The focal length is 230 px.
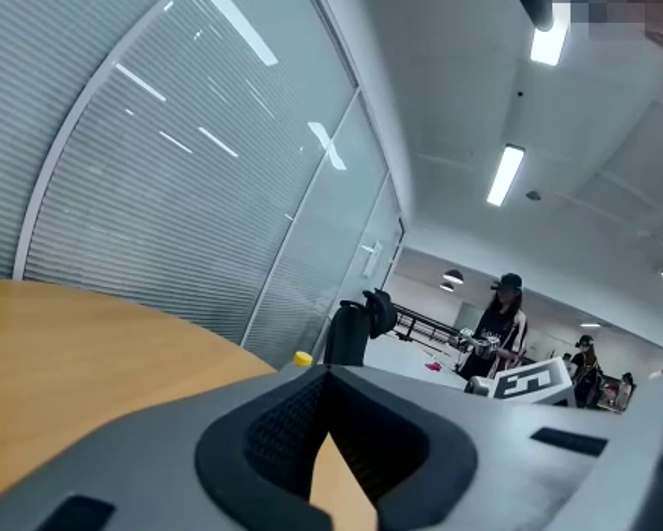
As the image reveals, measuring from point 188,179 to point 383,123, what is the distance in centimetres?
172.2

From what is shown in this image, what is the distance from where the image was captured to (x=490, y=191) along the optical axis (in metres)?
2.494

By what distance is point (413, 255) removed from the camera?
4.312 metres

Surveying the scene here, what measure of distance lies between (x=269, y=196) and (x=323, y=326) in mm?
1546

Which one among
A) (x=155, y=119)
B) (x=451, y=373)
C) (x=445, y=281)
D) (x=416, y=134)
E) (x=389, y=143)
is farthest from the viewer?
(x=445, y=281)

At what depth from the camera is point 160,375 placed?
421mm

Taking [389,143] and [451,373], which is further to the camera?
[389,143]

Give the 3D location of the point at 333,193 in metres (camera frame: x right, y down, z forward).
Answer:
(0.011, -0.519, 1.599)

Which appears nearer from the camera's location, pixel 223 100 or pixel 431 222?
pixel 223 100

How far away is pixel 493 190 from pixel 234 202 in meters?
2.928

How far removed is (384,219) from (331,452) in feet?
8.492

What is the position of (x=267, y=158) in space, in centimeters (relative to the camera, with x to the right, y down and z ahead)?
(-30.6, -51.4, 101.5)

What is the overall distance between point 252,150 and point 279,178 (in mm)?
230

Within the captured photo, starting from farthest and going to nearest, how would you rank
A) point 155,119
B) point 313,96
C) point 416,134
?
point 416,134 > point 313,96 > point 155,119

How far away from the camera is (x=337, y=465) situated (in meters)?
0.411

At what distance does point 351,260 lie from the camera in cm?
229.4

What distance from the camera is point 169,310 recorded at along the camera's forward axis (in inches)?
33.18

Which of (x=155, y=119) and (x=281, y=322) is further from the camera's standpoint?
(x=281, y=322)

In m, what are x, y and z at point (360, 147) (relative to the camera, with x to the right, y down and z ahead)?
(0.232, -0.936, 1.689)

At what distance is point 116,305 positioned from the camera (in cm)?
56.3

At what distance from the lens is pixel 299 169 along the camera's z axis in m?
1.229

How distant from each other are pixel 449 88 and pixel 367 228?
1.904 m

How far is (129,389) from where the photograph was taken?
1.083ft
